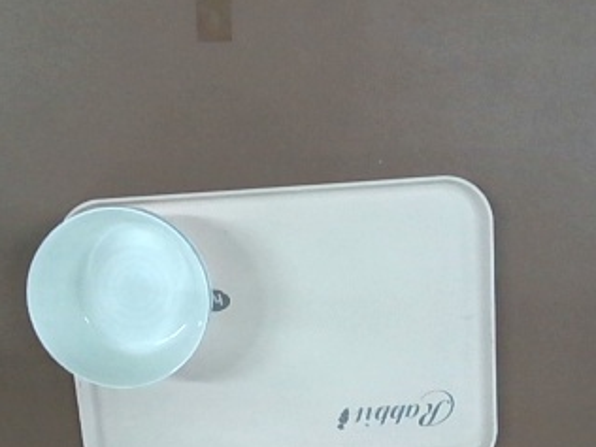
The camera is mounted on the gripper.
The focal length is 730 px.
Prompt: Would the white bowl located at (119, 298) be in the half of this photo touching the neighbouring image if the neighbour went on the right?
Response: no

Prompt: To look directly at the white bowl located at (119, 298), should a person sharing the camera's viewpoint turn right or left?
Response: left

